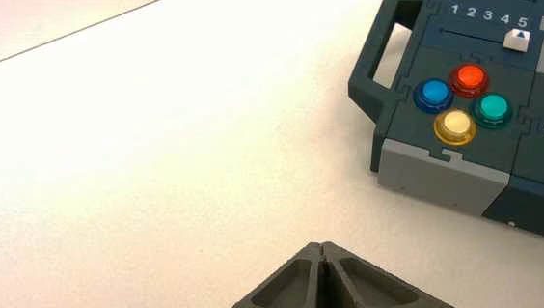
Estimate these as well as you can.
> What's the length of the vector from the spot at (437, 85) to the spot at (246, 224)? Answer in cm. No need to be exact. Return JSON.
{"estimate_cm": 22}
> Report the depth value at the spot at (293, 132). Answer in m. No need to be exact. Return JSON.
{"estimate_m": 0.46}
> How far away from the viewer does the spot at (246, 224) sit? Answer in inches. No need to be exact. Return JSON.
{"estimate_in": 17}
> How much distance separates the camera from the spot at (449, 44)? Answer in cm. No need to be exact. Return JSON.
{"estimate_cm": 38}
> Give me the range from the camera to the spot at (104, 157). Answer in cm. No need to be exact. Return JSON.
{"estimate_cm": 49}
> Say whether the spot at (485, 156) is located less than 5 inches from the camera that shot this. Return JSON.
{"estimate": false}
